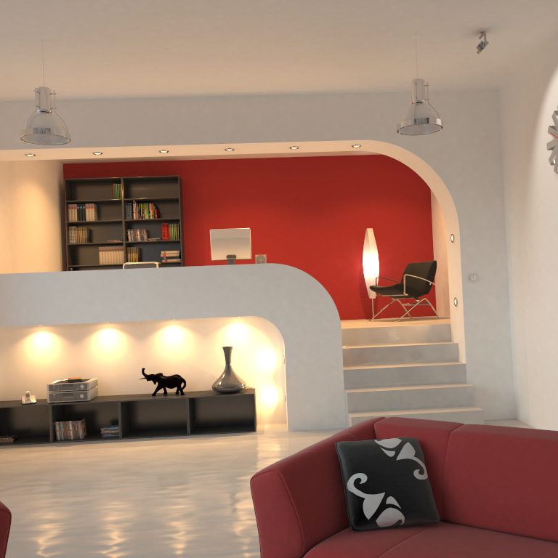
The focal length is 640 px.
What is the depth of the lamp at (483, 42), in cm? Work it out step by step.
Opposite edges: (485, 30), (480, 53)
Actual size ≈ 19.5 cm
Size in pixels = √((485 - 480)² + (53 - 30)²) = 24 px
Distance from the camera = focal length · actual size / size in pixels = 640 · 19.5 / 24 = 520.0 cm
